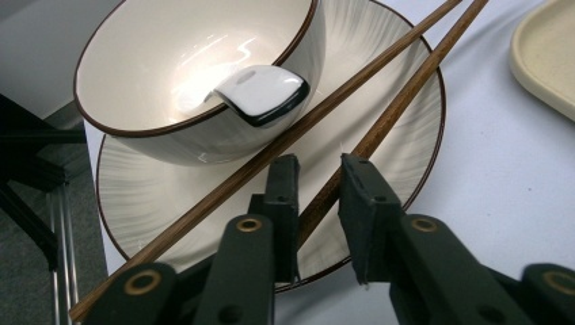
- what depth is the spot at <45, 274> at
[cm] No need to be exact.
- 96 centimeters
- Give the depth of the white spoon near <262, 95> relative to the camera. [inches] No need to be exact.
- 3 inches
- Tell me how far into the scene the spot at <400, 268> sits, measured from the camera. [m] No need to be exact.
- 0.07 meters
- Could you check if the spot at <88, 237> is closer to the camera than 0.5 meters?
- no
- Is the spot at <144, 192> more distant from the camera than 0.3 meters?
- no
